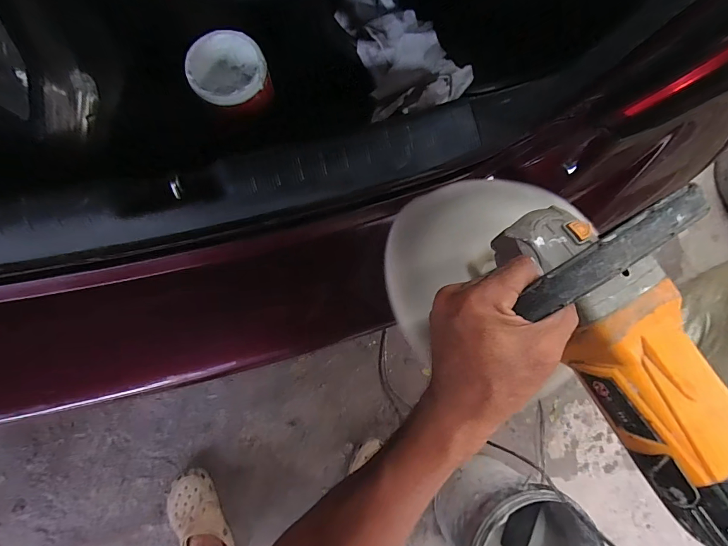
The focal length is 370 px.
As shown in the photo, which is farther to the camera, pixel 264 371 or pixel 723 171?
pixel 723 171

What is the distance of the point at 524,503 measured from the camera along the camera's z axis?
2.600 feet

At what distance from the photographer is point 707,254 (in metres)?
1.17

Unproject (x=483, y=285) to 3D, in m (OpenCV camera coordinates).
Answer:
(0.074, 0.008, 0.233)

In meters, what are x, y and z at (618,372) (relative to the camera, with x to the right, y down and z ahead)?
(0.185, 0.072, 0.272)

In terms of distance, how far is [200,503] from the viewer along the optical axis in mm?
917

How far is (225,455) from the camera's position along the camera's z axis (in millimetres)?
985

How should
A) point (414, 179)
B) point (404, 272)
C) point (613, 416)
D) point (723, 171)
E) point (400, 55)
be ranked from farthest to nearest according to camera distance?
point (723, 171) → point (400, 55) → point (414, 179) → point (404, 272) → point (613, 416)

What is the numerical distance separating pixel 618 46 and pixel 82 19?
54.4 centimetres

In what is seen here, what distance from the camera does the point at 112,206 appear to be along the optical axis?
1.199ft

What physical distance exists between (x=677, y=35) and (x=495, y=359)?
11.43 inches

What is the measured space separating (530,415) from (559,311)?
1.06 metres

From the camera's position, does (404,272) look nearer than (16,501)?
Yes

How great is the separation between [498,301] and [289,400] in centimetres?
92.6

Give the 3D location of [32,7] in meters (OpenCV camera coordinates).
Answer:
(-0.342, -0.274, 0.386)

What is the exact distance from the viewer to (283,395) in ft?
3.41

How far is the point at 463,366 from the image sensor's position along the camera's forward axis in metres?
0.23

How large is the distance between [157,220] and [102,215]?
4.7 cm

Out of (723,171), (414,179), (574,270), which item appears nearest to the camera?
(574,270)

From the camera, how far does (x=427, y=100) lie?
0.54 metres

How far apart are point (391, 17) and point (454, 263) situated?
1.227ft

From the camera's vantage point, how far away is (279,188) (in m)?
0.39

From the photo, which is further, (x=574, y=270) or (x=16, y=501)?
(x=16, y=501)
